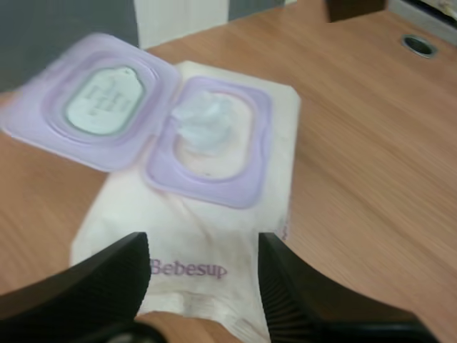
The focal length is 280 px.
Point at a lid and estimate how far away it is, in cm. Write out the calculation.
Pixel: (93, 108)
Endpoints: (38, 75), (160, 129)
Span in the image = sqrt((160 - 38)^2 + (129 - 75)^2) = 133 px
True span ≈ 8.2 cm
Distance from the camera = focal length * true span / span in the image = 280 * 8.2 / 133 = 17.3 cm
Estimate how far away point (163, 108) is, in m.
0.187
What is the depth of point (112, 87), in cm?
18.3
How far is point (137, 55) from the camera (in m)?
0.206
